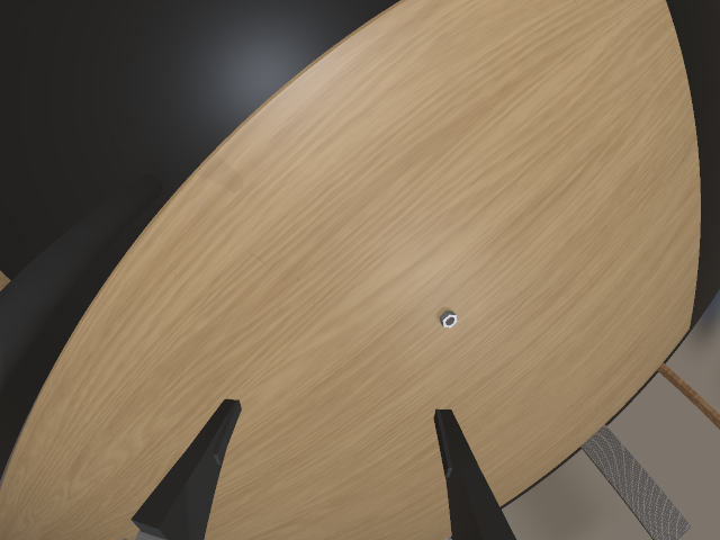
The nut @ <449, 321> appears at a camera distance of 288 mm.
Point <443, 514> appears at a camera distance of 528 mm.
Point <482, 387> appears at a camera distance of 352 mm.
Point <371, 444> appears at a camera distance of 347 mm.
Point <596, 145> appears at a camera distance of 253 mm.
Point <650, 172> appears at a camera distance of 289 mm.
